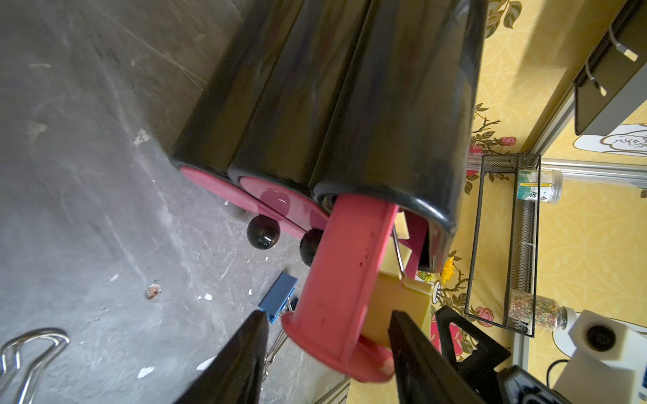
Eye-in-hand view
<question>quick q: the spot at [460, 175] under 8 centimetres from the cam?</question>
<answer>no</answer>
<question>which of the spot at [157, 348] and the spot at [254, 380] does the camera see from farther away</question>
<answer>spot at [157, 348]</answer>
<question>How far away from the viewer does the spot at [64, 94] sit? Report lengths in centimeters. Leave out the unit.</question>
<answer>11.7</answer>
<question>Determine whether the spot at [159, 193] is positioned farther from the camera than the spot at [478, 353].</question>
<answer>no</answer>
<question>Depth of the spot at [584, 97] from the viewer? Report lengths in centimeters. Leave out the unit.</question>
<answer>40.2</answer>
